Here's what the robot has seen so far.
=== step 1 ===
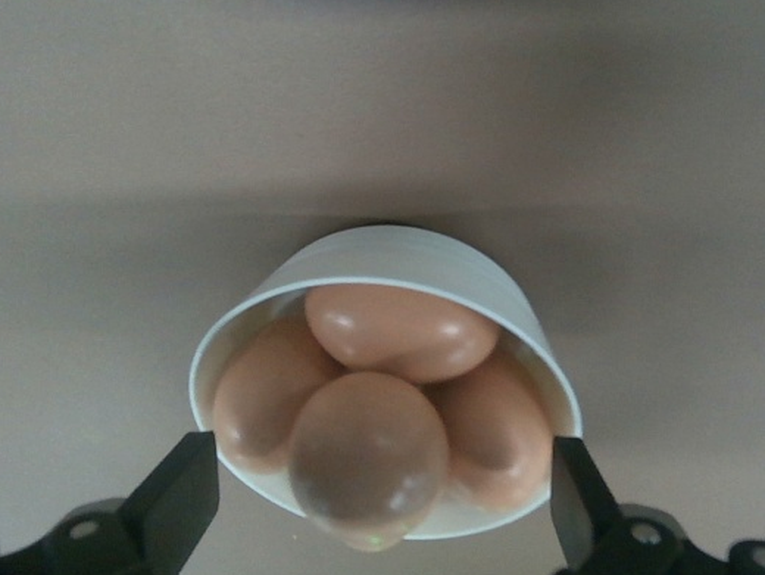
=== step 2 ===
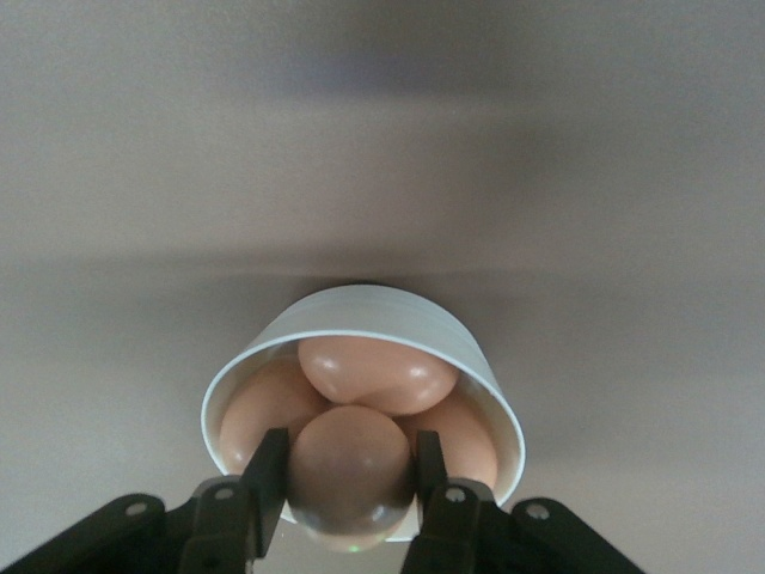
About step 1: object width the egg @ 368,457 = 4 cm
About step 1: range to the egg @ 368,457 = 14 cm
